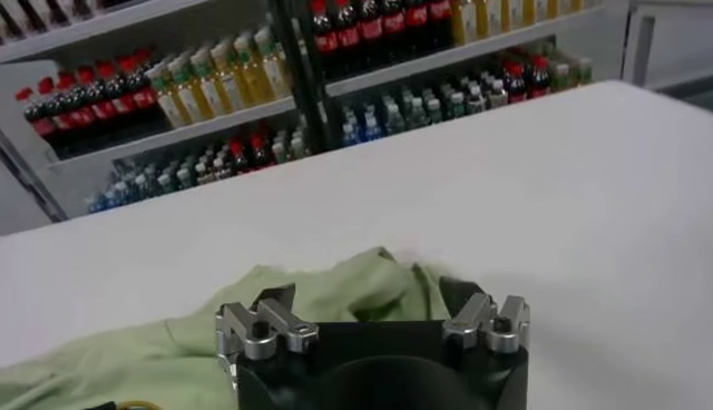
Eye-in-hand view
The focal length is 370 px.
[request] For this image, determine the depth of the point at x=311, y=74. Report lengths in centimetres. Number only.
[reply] 107.2
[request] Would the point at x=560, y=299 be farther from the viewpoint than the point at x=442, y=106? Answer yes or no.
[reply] no
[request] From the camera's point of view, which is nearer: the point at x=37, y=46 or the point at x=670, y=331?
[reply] point at x=670, y=331
